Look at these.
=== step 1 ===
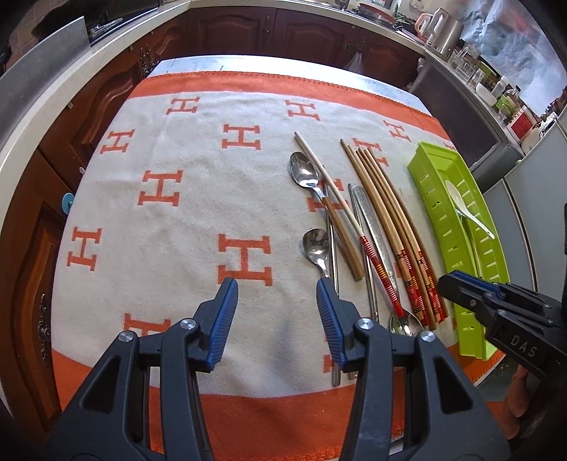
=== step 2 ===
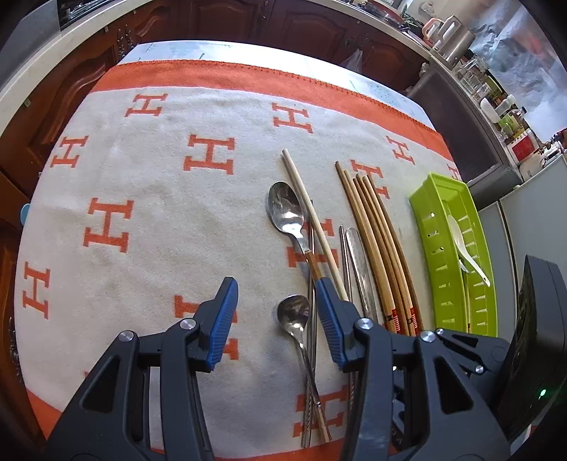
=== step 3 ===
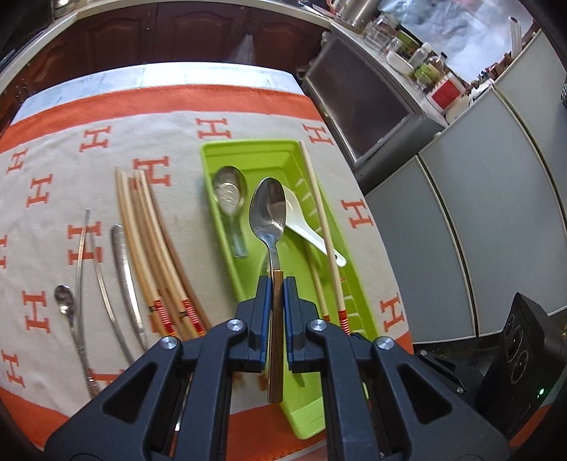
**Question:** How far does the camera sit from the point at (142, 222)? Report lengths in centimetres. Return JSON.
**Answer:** {"result_cm": 19}

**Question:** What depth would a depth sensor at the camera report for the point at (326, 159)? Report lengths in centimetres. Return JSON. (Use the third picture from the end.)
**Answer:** {"result_cm": 25}

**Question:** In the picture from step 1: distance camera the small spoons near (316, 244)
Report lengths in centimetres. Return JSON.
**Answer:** {"result_cm": 19}

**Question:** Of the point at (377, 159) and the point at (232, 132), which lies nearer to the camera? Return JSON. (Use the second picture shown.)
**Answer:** {"result": "point at (232, 132)"}

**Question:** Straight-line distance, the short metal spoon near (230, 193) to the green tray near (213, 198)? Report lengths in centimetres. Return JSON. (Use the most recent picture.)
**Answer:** {"result_cm": 5}

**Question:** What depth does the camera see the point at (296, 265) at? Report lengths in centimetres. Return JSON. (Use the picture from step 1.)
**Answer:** {"result_cm": 19}

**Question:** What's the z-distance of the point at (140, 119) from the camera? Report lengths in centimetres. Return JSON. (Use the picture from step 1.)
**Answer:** {"result_cm": 24}

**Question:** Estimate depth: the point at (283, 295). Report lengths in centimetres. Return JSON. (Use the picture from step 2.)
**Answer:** {"result_cm": 16}

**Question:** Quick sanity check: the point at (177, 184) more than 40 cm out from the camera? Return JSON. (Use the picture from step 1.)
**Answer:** {"result": false}

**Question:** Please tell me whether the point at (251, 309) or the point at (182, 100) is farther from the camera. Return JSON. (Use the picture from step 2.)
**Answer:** {"result": "point at (182, 100)"}

